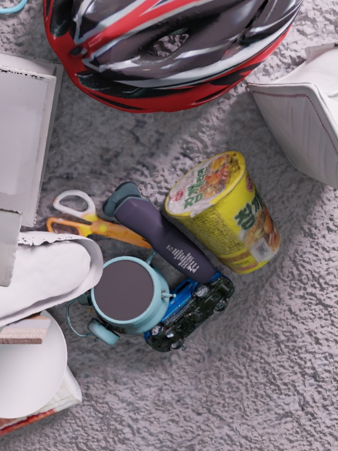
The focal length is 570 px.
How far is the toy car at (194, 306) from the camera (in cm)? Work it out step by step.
Opposite edges: (147, 344), (225, 275)
Physical span across the line of sight ≈ 12.0 cm
Span in the image = √((225 - 147)² + (344 - 275)²) = 104 px
Distance from the camera = focal length · physical span / span in the image = 570 · 12.0 / 104 = 65.8 cm
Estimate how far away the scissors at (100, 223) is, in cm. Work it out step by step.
Opposite edges: (46, 227), (150, 245)
Physical span across the line of sight ≈ 12.0 cm
Span in the image = √((150 - 46)² + (245 - 227)²) = 106 px
Distance from the camera = focal length · physical span / span in the image = 570 · 12.0 / 106 = 64.5 cm
